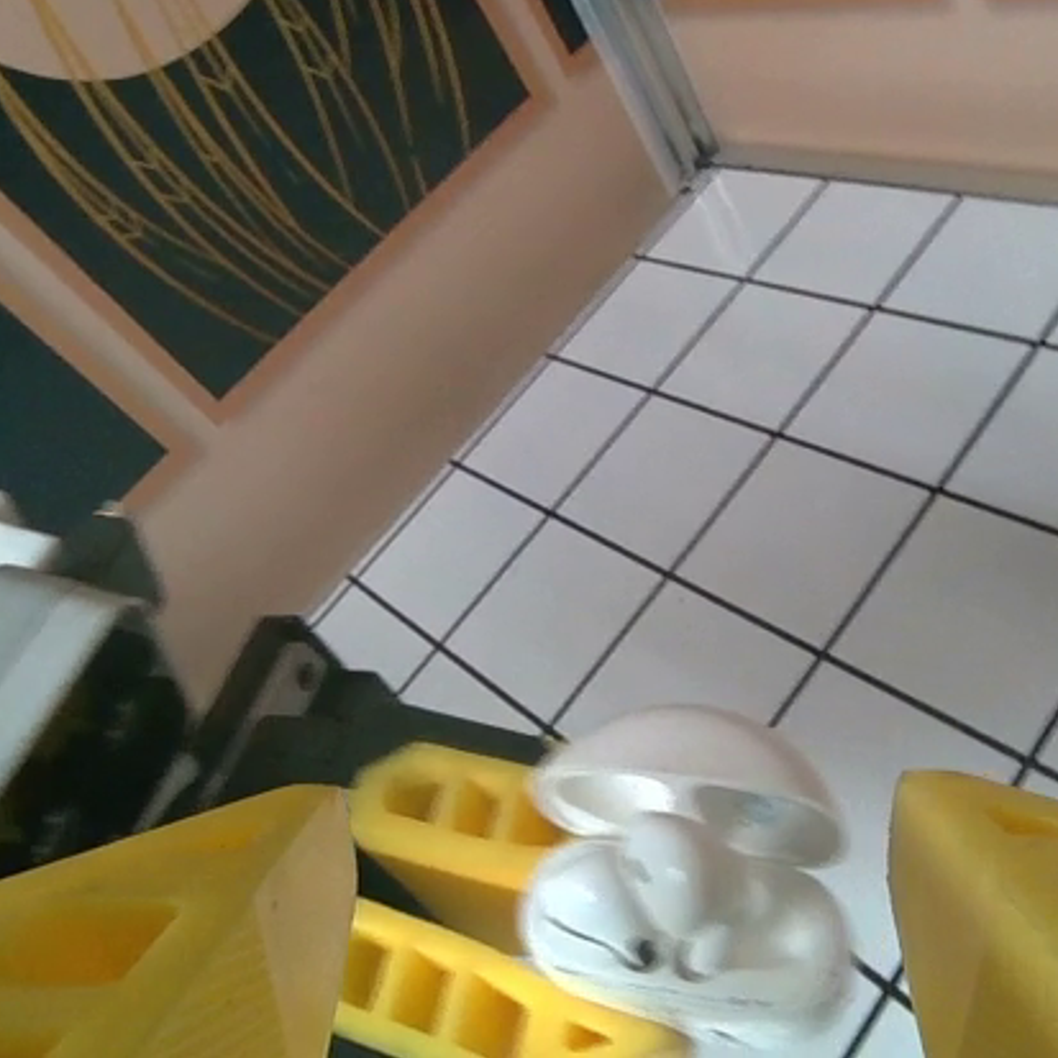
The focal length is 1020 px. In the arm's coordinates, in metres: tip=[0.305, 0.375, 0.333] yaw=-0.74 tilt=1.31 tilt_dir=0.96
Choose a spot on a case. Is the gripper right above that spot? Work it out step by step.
Case: pixel (698, 931)
Where the gripper would land: (825, 1039)
Gap right in the picture ≈ -0.010 m
Gap up in the picture ≈ 0.010 m
Picture right, in the arm's axes = (cos(yaw), sin(yaw)) = (cos(-0.74), sin(-0.74)) = (0.738, -0.674)
Picture up, in the arm's axes = (-sin(yaw), cos(yaw)) = (0.674, 0.738)
Move = gap right × picture right + gap up × picture up = -0.010 × (0.738, -0.674) + 0.010 × (0.674, 0.738) = (-0.001, 0.014) m
New position = tip + move = (0.305, 0.375) + (-0.001, 0.014) = (0.304, 0.389) m
Length of the move = √((-0.001)² + 0.014²) = 0.014 m
Lined up (within 0.02 m)? 0.014 < 0.02, so yes
